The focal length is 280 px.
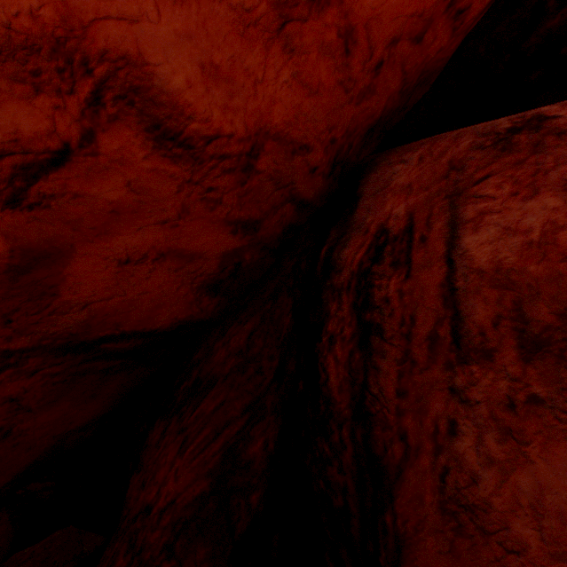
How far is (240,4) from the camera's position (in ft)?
5.43

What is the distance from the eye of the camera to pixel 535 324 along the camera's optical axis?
128cm

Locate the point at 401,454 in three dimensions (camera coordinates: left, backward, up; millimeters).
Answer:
(-554, -1332, -805)

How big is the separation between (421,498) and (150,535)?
222cm

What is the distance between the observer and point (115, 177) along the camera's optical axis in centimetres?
190

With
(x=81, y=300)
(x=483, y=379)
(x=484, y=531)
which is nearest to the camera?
(x=484, y=531)

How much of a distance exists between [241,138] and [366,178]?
1490 millimetres

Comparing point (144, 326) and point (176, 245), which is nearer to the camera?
point (176, 245)

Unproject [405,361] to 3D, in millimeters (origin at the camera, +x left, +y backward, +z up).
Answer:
(-663, -1549, -427)

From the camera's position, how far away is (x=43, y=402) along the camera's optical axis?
2.90m

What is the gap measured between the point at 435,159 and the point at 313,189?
114 cm

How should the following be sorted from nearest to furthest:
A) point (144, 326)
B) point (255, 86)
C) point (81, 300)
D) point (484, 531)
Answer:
point (484, 531), point (255, 86), point (81, 300), point (144, 326)

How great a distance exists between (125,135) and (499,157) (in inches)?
103

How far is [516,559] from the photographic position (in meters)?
0.97

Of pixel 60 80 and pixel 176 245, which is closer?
pixel 60 80

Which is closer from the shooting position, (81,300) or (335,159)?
(81,300)

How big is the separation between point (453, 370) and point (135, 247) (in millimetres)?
2341

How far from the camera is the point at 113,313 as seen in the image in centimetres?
251

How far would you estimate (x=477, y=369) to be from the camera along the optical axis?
1.32m

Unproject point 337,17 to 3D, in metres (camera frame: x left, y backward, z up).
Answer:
(-0.39, -2.03, 1.90)

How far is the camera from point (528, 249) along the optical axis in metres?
1.46

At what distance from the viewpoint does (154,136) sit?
183 centimetres

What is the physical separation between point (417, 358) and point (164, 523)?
91.5 inches
